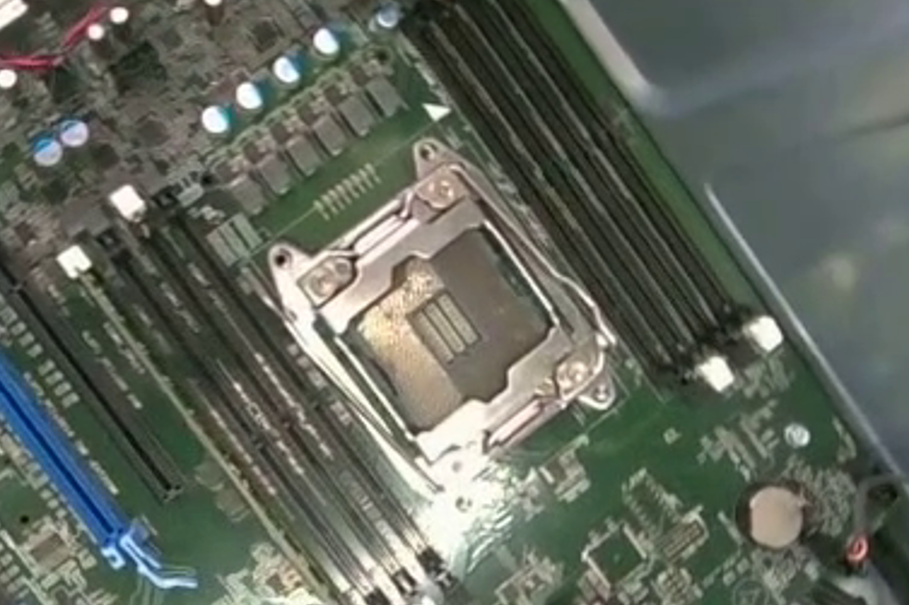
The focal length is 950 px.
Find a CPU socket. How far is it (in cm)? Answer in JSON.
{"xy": [440, 314], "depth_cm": 29.5}
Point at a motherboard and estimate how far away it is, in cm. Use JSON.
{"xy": [288, 302], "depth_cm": 28.8}
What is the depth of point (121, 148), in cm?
28.4
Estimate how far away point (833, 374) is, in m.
0.30
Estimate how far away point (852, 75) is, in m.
0.22
